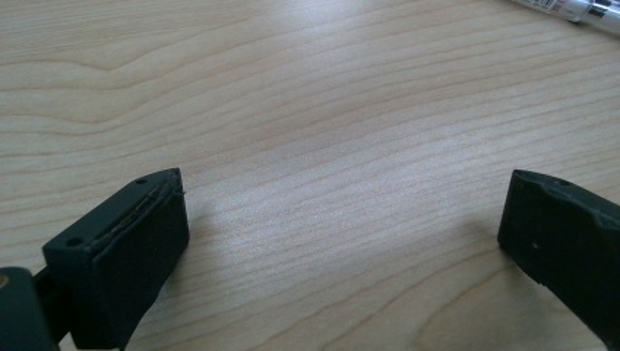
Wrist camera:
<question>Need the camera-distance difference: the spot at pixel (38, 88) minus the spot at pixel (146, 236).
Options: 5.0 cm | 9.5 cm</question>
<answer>5.0 cm</answer>
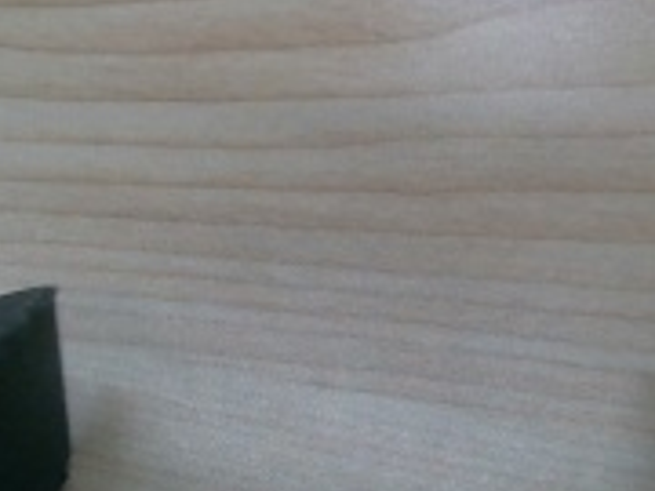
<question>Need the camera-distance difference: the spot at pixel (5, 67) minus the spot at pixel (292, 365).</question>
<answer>2.7 cm</answer>
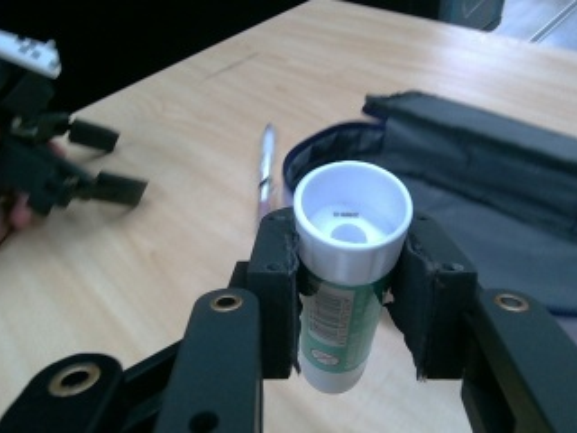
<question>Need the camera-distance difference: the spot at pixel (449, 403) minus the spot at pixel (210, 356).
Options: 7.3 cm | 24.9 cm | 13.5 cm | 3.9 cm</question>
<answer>13.5 cm</answer>
